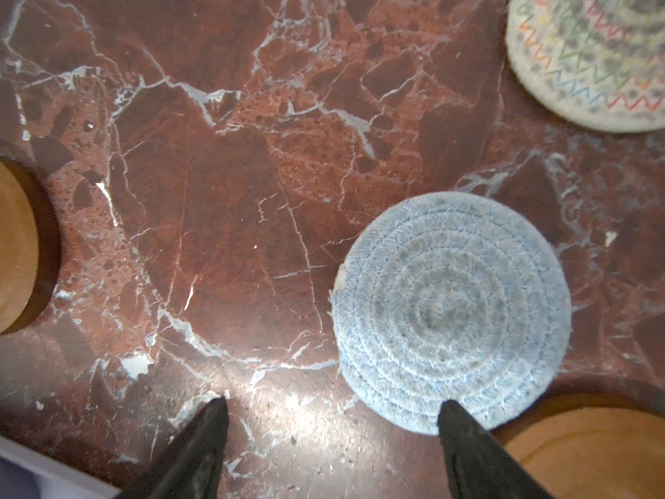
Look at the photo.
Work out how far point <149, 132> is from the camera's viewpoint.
About 15.8 centimetres from the camera.

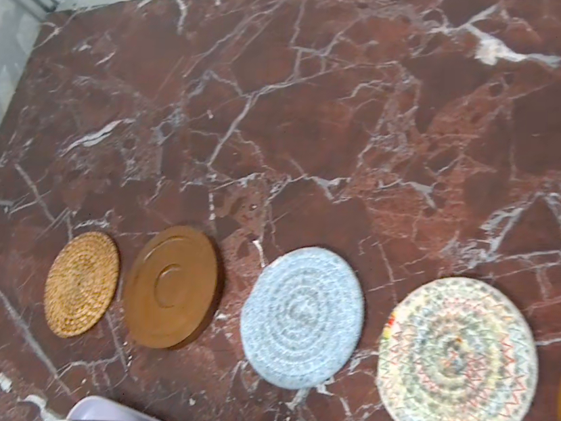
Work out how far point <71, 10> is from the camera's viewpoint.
About 74.1 centimetres from the camera.

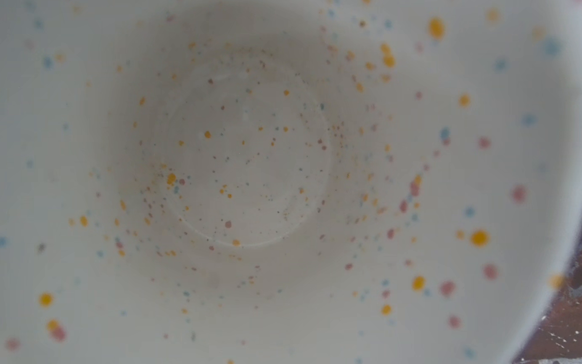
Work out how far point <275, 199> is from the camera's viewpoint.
About 12.3 centimetres from the camera.

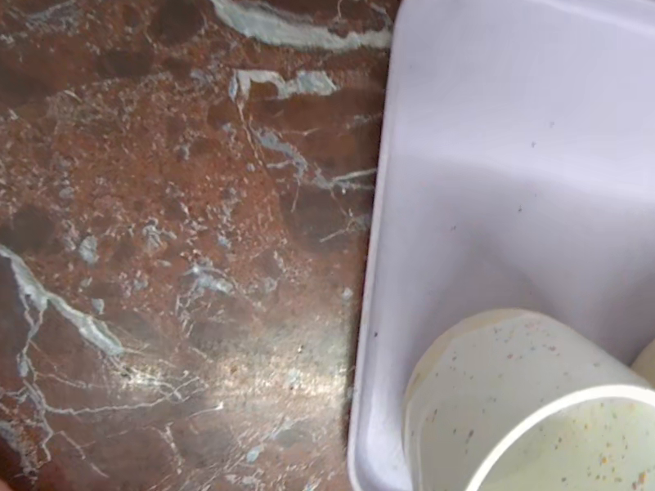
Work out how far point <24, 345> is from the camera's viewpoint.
About 23.0 centimetres from the camera.

